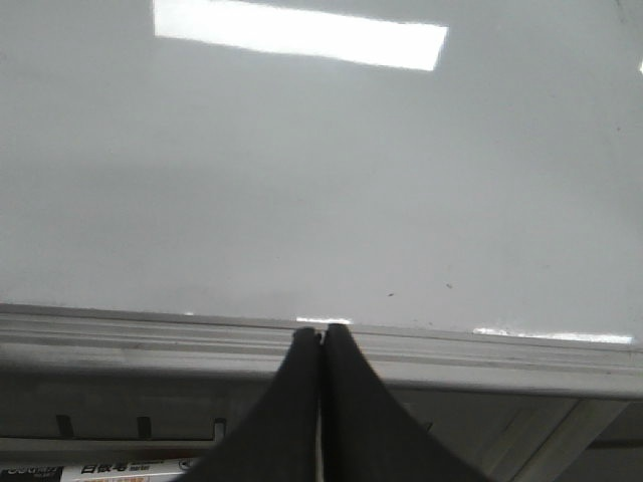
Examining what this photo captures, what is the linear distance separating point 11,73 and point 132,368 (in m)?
0.110

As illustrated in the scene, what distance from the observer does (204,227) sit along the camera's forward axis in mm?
184

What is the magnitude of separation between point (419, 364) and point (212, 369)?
7.9 centimetres

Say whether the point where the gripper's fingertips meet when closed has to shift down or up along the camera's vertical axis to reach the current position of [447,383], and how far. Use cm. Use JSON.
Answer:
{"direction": "down", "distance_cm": 2.8}

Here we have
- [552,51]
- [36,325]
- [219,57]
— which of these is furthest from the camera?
[552,51]

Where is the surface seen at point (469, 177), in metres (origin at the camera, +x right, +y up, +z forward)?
(0.060, 0.022, 0.204)

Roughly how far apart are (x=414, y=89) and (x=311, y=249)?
7.8 cm

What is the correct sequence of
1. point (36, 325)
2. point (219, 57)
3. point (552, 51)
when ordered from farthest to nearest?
point (552, 51) > point (219, 57) > point (36, 325)

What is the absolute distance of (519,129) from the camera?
21.0 cm

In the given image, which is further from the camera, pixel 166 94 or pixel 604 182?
pixel 604 182

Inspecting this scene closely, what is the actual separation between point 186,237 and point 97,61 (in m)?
0.070

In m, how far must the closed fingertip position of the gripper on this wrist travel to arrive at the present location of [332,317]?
0.073

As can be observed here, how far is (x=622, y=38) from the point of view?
22.4cm

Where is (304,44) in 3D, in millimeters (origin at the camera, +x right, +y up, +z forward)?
(-8, 73, 195)

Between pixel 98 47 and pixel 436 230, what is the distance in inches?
5.68

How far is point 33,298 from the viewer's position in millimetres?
169

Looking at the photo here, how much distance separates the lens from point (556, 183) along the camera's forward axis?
0.697ft

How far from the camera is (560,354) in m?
0.204

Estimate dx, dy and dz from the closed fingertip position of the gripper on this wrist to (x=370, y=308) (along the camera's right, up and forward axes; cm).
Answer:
(1.7, 0.1, 7.6)

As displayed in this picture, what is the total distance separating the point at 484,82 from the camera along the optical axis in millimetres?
207

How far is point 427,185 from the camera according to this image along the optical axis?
20.1cm

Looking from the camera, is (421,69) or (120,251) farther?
(421,69)

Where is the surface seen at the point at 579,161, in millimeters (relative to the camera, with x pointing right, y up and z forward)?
(110, 30, 215)

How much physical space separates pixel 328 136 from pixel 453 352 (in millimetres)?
99

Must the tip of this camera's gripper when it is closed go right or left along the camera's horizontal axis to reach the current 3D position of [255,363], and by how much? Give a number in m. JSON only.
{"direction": "left", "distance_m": 0.025}

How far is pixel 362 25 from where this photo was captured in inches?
7.82

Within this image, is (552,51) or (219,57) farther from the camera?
(552,51)
